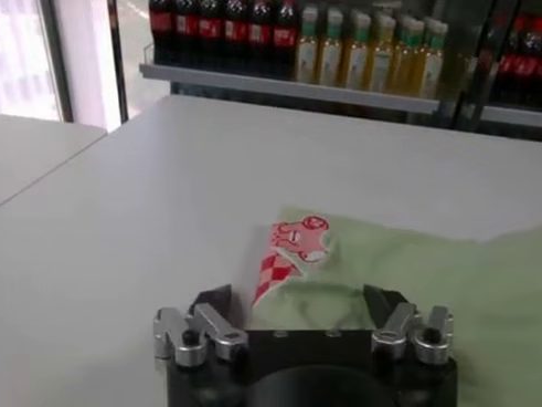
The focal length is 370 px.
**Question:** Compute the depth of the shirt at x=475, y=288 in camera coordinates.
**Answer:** 26.1cm

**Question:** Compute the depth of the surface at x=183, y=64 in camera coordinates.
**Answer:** 110.3cm

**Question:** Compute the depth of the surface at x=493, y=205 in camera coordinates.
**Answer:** 38.4cm

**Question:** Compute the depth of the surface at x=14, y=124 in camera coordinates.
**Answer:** 44.6cm

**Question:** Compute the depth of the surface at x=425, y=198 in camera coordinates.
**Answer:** 38.2cm

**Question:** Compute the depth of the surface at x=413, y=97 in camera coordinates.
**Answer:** 105.7cm

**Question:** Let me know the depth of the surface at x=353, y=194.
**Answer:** 37.5cm

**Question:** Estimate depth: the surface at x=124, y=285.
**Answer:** 24.0cm

